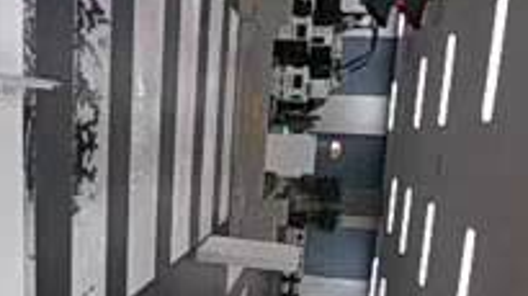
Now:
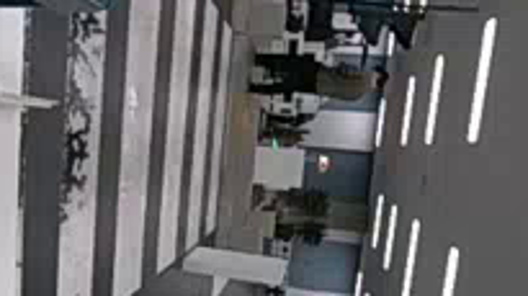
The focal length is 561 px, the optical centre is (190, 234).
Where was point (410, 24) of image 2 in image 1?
[420, 4]
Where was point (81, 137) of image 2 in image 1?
[90, 129]
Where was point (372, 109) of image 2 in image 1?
[383, 92]
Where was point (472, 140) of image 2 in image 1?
[486, 119]
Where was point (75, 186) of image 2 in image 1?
[86, 178]
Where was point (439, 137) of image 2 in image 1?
[452, 118]
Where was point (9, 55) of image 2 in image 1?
[7, 34]
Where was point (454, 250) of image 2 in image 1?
[471, 232]
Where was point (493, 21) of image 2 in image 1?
out of view
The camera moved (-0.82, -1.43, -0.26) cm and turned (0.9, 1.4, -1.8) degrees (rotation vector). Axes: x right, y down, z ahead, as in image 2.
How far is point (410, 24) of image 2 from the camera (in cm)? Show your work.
Match in image 1: (420, 4)
Lens distortion: small
Corrected for the turn = (420, 4) rotated by (-0.9, -1.4, 1.8) degrees = (410, 23)
Shift in y = 23 - 24 = -1 px, too small to triangulate
Depth by eye ≈ 596.0 cm
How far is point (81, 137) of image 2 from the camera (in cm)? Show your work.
Match in image 1: (90, 129)
Lens distortion: small
Corrected for the turn = (90, 129) rotated by (-0.9, -1.4, 1.8) degrees = (79, 134)
Shift in y = 134 - 137 = -3 px, too small to triangulate
Depth by eye ≈ 259.3 cm
